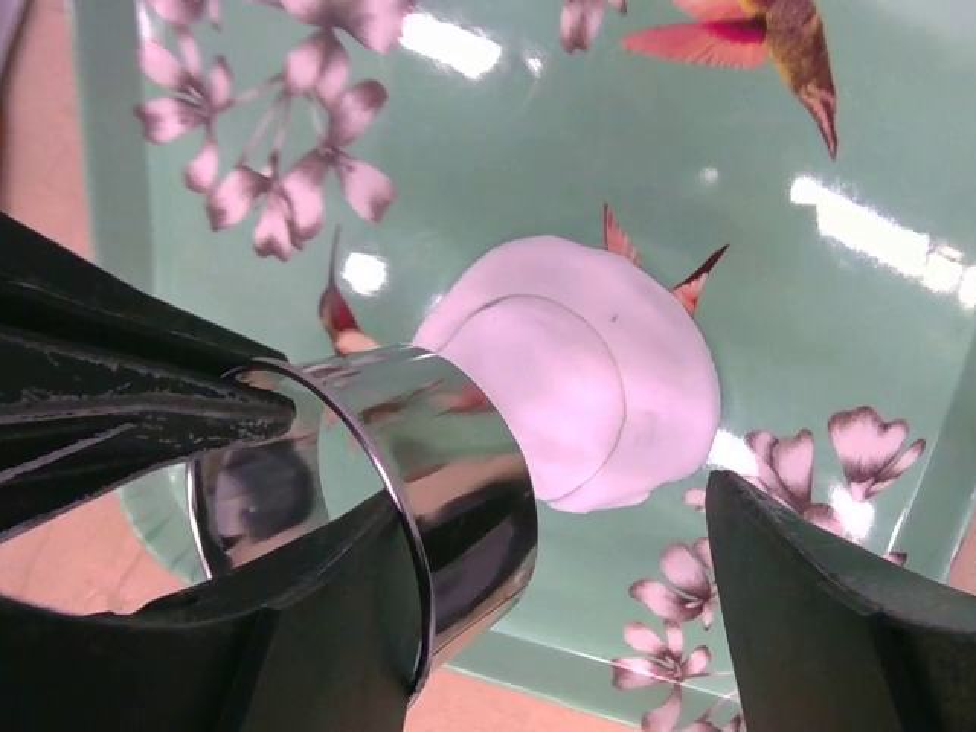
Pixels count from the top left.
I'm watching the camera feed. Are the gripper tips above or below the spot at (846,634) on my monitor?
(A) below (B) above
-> B
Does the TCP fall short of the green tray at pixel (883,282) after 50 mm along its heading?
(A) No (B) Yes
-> B
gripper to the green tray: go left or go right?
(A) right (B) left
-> A
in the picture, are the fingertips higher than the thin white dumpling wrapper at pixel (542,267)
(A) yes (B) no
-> B
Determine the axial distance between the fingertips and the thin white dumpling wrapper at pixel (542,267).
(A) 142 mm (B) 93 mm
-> B
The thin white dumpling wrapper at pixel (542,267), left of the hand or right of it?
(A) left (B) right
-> A
